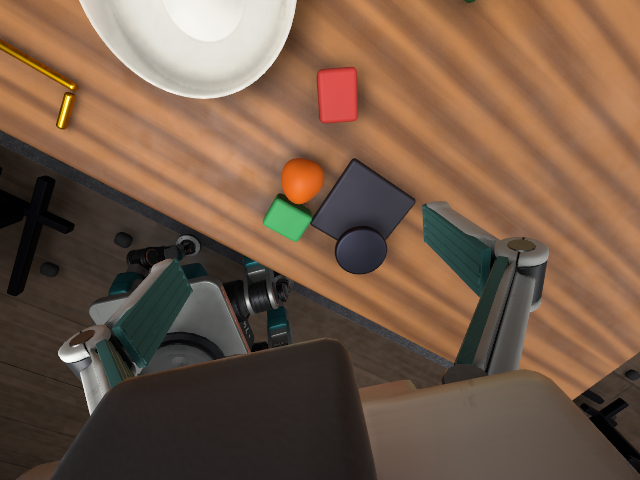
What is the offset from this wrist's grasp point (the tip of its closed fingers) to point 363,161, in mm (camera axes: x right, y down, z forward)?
(63, -100, 175)

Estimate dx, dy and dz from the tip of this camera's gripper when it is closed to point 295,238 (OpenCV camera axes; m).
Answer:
(-0.020, -0.007, 0.180)

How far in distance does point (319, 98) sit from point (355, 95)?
1.43 inches

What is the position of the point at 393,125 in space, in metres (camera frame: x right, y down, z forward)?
(0.085, -0.132, 0.332)

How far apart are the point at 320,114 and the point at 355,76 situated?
49 mm

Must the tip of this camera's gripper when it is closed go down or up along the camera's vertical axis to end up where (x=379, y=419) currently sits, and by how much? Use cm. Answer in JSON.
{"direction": "down", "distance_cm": 2.4}

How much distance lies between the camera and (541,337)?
479 mm

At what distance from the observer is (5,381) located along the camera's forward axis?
144.4 cm

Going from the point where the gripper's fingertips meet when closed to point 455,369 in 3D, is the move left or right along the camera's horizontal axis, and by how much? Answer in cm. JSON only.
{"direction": "right", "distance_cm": 3.7}

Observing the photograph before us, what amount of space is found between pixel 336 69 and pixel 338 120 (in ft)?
0.151

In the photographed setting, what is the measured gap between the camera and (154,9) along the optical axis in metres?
0.270

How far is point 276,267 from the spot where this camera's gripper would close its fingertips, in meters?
0.237

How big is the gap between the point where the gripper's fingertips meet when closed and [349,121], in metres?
0.189

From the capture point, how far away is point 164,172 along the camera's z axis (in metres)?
0.342

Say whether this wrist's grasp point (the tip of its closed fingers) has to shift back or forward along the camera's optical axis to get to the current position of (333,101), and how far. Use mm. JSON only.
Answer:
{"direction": "forward", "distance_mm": 119}

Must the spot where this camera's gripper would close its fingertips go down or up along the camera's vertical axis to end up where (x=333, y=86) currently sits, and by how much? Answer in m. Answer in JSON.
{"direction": "up", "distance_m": 0.157}

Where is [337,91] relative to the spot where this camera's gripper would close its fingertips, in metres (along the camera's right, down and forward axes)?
(0.028, -0.154, 0.116)

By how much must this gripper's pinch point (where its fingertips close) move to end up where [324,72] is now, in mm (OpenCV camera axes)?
(15, -168, 109)

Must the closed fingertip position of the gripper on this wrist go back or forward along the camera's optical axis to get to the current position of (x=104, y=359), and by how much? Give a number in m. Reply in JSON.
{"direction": "back", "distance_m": 0.071}

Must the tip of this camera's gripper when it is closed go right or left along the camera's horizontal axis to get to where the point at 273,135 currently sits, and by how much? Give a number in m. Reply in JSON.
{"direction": "left", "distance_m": 0.043}
